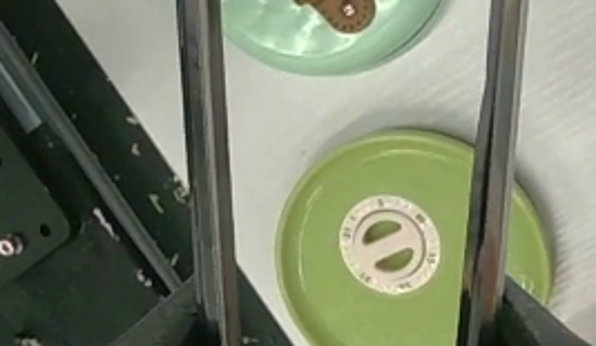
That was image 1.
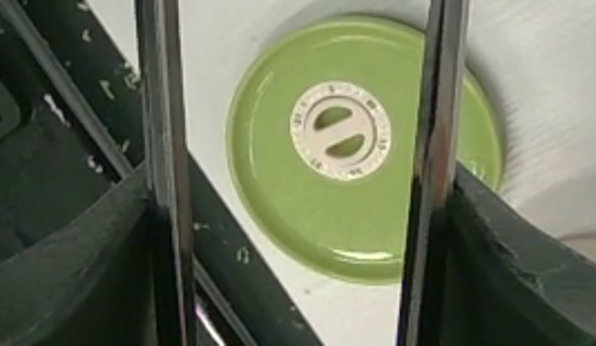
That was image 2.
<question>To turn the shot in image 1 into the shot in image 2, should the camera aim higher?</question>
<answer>no</answer>
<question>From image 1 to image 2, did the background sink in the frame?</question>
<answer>no</answer>
